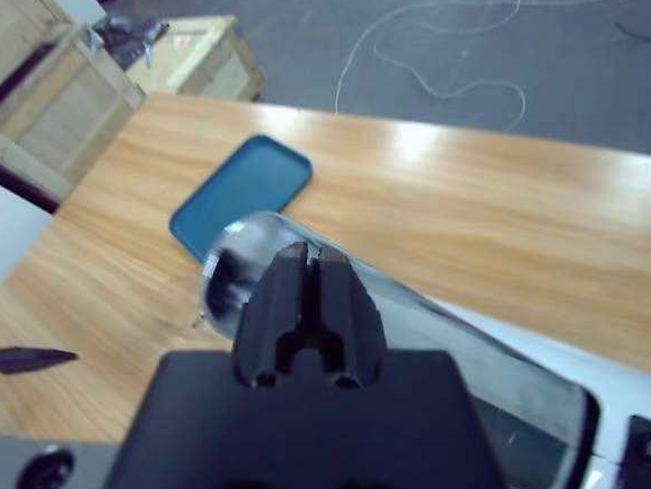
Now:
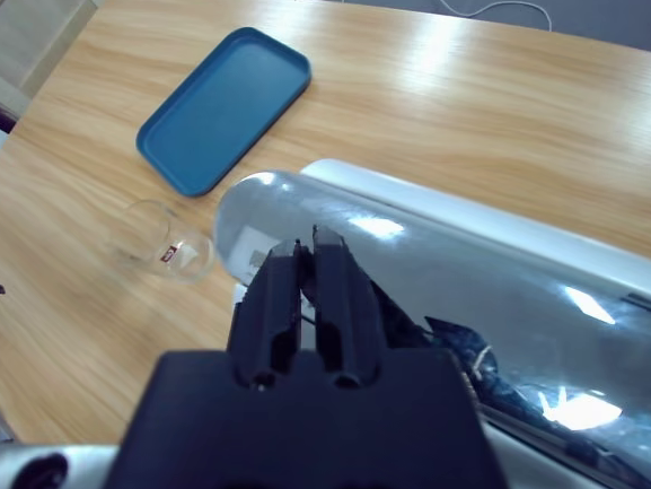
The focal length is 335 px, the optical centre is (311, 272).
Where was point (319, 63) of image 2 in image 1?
[319, 162]
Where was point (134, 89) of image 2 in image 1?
[167, 182]
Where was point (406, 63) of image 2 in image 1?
[388, 162]
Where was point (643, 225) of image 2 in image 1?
[588, 288]
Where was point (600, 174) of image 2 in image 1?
[549, 247]
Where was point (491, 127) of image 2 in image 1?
[457, 211]
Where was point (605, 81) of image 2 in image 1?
[548, 172]
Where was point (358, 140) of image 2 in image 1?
[351, 222]
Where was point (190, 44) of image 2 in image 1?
[214, 146]
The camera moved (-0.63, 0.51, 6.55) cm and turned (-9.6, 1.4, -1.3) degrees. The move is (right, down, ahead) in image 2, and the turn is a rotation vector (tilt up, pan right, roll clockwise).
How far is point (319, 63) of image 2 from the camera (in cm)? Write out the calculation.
In image 1: (319, 162)
Lens distortion: small
With the camera's turn undone = (319, 162) rotated by (9.6, -1.4, 1.3) degrees = (314, 96)
Disparity in y = 96 − 63 = 33 px
Pixels from centre = 96 − 272 = -176 px
Depth = (focal length × move down − pixels from centre × move ahead) ÷ disparity = (335 × 0.51 − (-176) × 6.55) ÷ 33 = (170.85 − (-1152.8)) ÷ 33 = 1323.65 ÷ 33 = 40.1 cm
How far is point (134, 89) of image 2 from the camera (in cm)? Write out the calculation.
In image 1: (167, 182)
Lens distortion: small
With the camera's turn undone = (167, 182) rotated by (9.6, -1.4, 1.3) degrees = (151, 113)
Disparity in y = 113 − 89 = 24 px
Pixels from centre = 113 − 272 = -159 px
Depth = (focal length × move down − pixels from centre × move ahead) ÷ disparity = (335 × 0.51 − (-159) × 6.55) ÷ 24 = (170.85 − (-1041.45)) ÷ 24 = 1212.3 ÷ 24 = 50.5 cm
